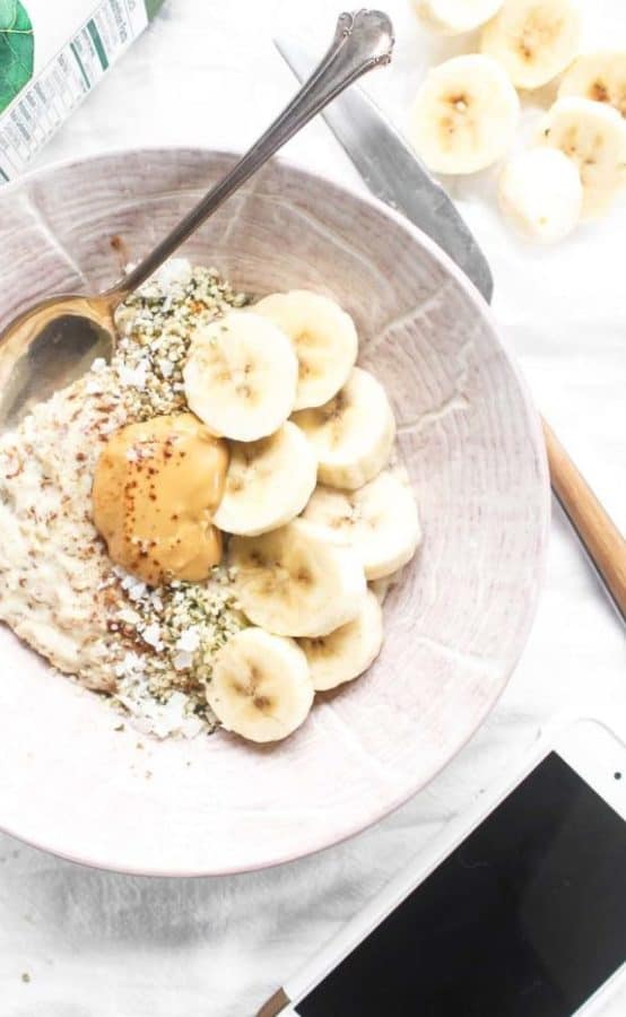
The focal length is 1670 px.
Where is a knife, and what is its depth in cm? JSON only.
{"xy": [396, 172], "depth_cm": 50.7}
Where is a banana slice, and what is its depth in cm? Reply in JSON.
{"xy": [297, 580], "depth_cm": 47.1}
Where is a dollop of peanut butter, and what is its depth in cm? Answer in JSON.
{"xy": [162, 497], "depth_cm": 46.7}
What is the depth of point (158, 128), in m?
0.52
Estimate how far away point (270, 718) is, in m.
0.47
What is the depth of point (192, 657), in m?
0.48
